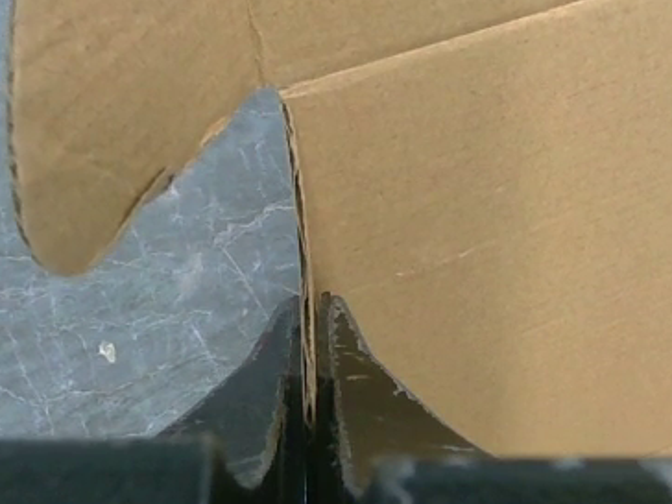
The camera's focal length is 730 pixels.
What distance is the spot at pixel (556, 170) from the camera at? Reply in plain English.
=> Relative to the camera, the spot at pixel (556, 170) sits at a depth of 16.3 cm.
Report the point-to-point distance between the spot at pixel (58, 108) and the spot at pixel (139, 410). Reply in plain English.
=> The straight-line distance between the spot at pixel (58, 108) and the spot at pixel (139, 410) is 24.5 cm.
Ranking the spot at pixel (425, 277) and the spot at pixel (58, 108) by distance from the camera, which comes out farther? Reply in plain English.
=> Of the spot at pixel (425, 277) and the spot at pixel (58, 108), the more distant from the viewpoint is the spot at pixel (425, 277).
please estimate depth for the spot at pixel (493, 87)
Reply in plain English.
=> The depth at the spot at pixel (493, 87) is 14.1 cm.
